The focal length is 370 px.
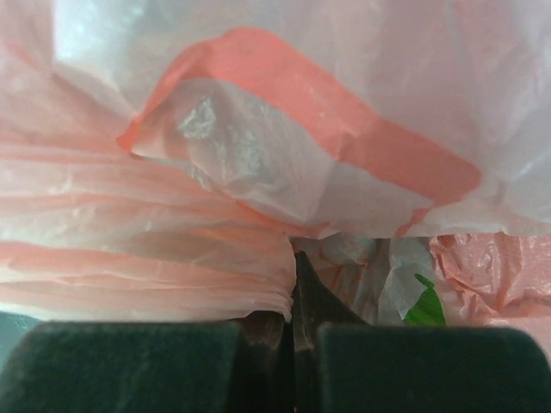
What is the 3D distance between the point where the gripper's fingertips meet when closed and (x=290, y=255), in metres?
0.019

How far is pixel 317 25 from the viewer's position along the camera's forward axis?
12.7 cm

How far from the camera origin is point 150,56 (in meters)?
0.142

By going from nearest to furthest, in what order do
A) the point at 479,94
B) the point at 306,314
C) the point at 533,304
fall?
1. the point at 306,314
2. the point at 479,94
3. the point at 533,304

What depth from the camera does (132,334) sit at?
3.5cm

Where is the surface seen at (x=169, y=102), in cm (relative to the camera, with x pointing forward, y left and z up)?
(14.2, 4.0, 3.9)

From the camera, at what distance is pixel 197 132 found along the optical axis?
5.56 inches

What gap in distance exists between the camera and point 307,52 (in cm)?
13.1

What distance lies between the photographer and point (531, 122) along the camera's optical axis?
0.391 ft

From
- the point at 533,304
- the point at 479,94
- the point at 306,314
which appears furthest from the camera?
the point at 533,304

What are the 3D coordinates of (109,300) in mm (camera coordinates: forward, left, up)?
(124, 54, -31)

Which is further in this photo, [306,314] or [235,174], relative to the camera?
[235,174]

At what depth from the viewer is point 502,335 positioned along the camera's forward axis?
0.108ft

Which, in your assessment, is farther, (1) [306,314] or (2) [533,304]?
(2) [533,304]

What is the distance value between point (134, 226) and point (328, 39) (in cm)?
9.3

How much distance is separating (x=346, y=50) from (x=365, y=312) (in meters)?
0.106

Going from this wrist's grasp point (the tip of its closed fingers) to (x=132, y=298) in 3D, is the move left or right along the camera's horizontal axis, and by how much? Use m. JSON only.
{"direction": "left", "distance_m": 0.053}

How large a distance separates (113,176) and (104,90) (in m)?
0.035

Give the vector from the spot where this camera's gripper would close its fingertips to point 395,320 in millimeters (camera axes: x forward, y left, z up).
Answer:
(8, -46, -28)

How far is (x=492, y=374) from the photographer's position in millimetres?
30

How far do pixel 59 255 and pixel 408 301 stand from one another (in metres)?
0.136

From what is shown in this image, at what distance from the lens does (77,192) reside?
139 mm

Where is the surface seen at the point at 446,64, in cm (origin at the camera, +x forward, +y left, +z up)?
(12.3, -5.8, 4.8)

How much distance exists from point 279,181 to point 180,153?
0.040 meters

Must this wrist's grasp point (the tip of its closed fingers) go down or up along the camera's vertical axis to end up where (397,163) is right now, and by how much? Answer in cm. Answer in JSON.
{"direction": "up", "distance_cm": 3.6}

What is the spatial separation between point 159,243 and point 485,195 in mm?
115
